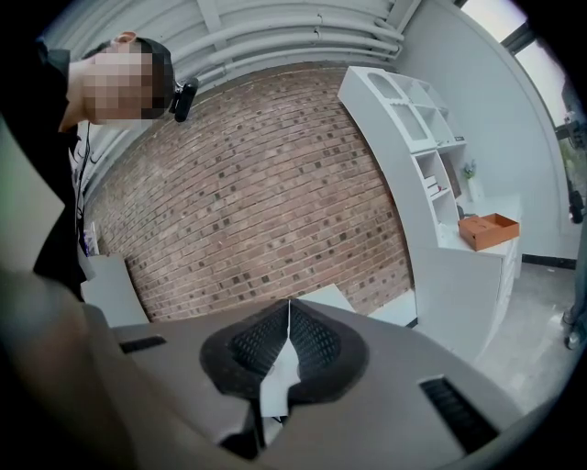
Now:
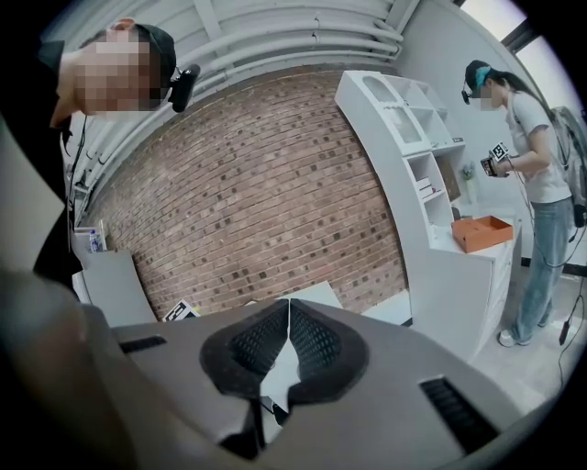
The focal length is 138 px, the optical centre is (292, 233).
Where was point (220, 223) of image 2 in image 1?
[218, 224]
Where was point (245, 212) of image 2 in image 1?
[245, 212]
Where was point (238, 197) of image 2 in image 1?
[237, 196]
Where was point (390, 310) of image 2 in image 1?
[395, 311]
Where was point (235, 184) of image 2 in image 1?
[234, 182]
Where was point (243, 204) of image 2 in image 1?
[243, 203]
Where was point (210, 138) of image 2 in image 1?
[207, 133]
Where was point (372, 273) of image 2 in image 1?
[379, 273]
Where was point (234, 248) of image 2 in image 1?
[234, 250]
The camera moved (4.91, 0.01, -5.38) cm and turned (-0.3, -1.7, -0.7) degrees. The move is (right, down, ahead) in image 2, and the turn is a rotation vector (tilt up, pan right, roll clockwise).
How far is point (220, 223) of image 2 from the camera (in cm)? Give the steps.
Same point in image 1: (218, 224)
Lens distortion: small
With the camera's turn undone = (218, 224) rotated by (0.3, 1.7, 0.7) degrees = (223, 223)
Parallax in x = 223 − 220 = 3 px, too small to triangulate
Depth ≈ 86.8 cm
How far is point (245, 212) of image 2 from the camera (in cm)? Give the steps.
Same point in image 1: (245, 212)
Lens distortion: small
With the camera's turn undone = (245, 212) rotated by (0.3, 1.7, 0.7) degrees = (250, 211)
Parallax in x = 250 − 245 = 5 px, too small to triangulate
Depth ≈ 86.6 cm
